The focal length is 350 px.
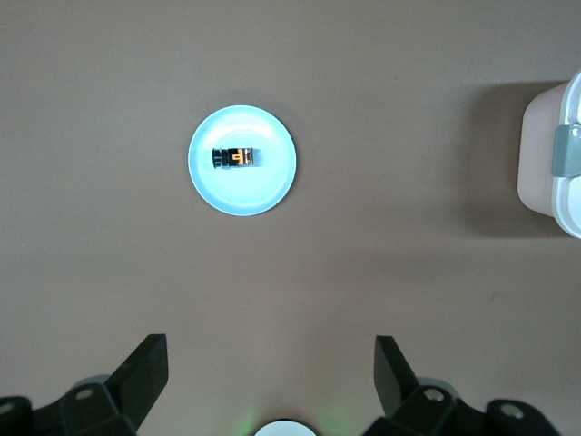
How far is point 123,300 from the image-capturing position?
0.671 meters

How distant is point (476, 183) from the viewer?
597 mm

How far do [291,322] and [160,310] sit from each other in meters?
0.253

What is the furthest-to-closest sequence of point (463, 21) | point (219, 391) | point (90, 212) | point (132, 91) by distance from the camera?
point (219, 391)
point (90, 212)
point (132, 91)
point (463, 21)

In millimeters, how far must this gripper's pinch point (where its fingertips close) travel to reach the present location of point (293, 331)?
521

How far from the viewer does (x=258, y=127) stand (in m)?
0.594

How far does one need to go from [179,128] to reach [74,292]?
0.380 metres

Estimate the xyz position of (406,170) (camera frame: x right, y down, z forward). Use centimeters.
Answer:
(19.3, -8.8, 60.0)

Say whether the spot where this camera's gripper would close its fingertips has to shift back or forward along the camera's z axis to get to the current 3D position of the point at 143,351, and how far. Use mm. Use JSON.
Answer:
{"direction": "back", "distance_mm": 32}

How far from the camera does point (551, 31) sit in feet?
1.801

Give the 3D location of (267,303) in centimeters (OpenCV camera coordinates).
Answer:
(-4.9, 15.3, 65.7)

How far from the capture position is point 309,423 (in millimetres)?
699

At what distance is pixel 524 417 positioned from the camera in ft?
0.305

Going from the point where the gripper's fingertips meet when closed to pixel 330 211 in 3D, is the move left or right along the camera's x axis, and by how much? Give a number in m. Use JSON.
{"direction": "right", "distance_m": 0.076}

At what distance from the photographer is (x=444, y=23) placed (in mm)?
555

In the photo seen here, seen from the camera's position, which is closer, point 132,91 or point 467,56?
point 467,56

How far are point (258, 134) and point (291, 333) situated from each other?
0.370 meters

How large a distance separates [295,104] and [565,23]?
0.436m

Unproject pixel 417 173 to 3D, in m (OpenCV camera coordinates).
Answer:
(0.211, -0.083, 0.600)

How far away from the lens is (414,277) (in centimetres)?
63.3

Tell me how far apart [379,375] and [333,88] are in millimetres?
526

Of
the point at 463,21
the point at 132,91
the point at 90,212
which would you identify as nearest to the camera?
the point at 463,21

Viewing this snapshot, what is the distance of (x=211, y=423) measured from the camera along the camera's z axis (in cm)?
71.2

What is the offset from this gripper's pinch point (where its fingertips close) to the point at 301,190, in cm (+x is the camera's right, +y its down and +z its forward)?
(2.5, -11.7, 45.1)

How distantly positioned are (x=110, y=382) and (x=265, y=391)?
2.096 feet

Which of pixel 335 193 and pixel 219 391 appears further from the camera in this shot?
pixel 219 391

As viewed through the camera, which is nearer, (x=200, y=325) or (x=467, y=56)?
(x=467, y=56)
